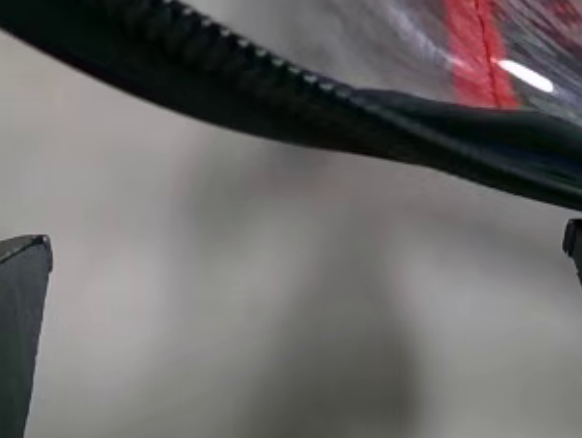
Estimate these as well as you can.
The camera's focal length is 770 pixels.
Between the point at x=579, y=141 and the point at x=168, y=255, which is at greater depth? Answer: The point at x=168, y=255.
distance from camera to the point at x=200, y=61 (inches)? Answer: Approximately 3 inches.
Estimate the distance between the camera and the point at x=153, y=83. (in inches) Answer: Approximately 3 inches.
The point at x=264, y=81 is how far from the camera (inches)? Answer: Approximately 3 inches.
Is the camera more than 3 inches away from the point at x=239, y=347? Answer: Yes.
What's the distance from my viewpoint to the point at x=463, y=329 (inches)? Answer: Approximately 5 inches.
